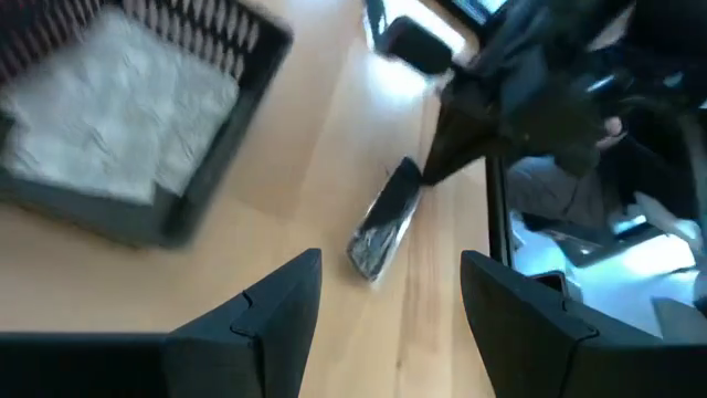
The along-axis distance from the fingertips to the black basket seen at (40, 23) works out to 3.5 in.
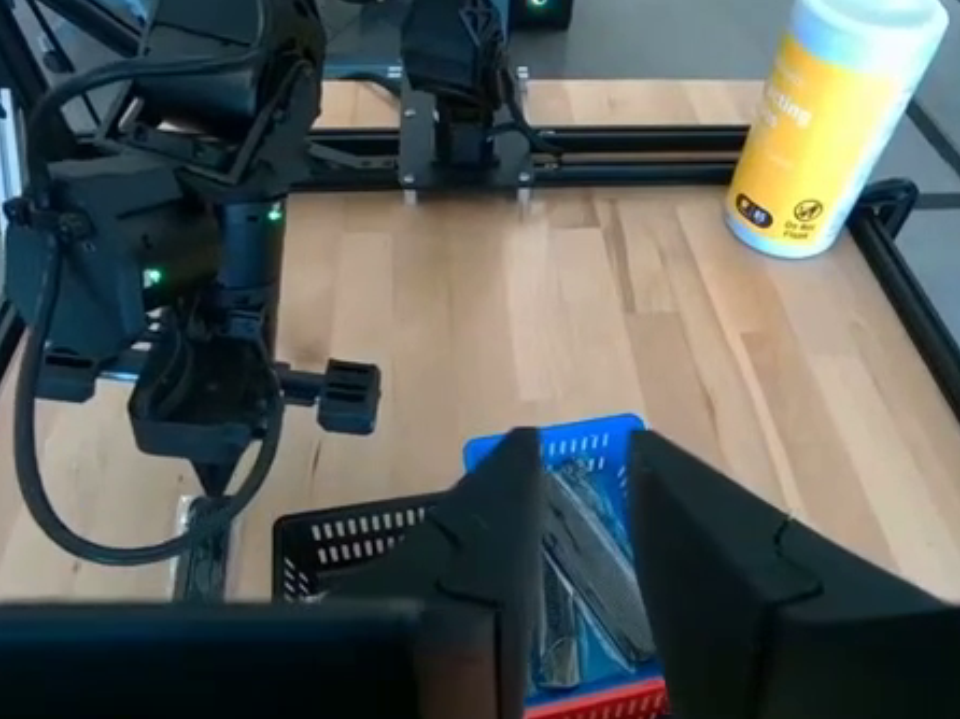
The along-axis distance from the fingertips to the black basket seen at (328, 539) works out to 9.8 in.
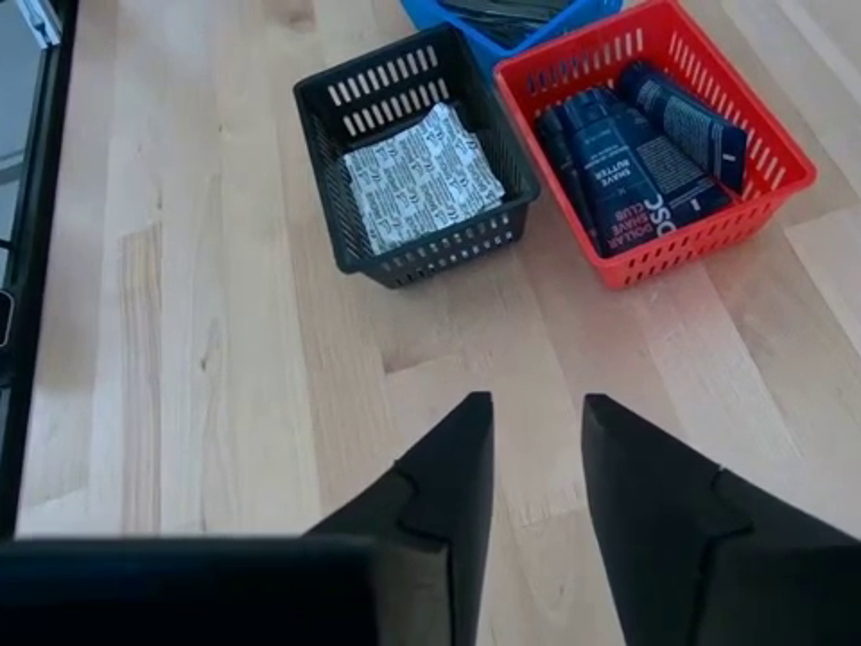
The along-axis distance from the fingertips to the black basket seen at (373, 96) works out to 12.5 in.
